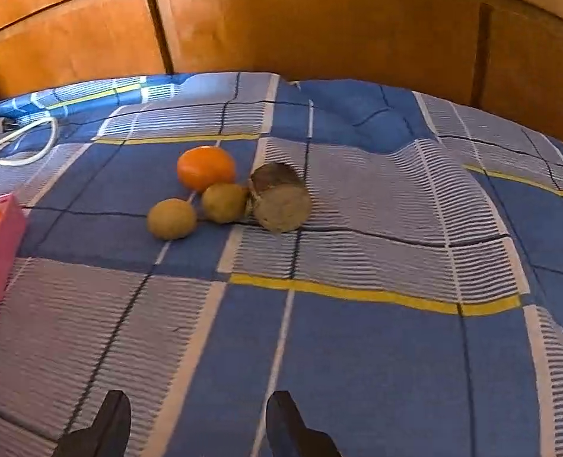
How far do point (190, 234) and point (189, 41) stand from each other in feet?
1.000

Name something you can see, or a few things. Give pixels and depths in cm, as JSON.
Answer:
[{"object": "cloth", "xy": [383, 362], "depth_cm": 15.2}]

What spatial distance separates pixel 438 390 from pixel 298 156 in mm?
197

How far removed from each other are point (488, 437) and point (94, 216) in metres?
0.269

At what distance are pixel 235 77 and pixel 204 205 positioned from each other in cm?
22.7

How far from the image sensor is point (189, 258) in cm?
20.2

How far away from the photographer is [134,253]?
0.205 m

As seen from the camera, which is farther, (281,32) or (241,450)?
(281,32)

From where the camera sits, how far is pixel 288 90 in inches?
13.73

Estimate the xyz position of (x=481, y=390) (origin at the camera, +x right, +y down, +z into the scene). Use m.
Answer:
(0.096, 0.066, 0.138)

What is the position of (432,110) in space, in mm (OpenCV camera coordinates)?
(162, -128, 349)

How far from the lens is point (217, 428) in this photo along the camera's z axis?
124 millimetres

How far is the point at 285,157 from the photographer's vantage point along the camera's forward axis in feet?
0.923

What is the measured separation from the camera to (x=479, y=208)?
0.219 metres

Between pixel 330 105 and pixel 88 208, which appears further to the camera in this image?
pixel 330 105

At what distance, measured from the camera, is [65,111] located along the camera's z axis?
1.440ft

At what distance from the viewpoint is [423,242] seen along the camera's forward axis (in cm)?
21.5

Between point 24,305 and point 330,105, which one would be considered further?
point 330,105
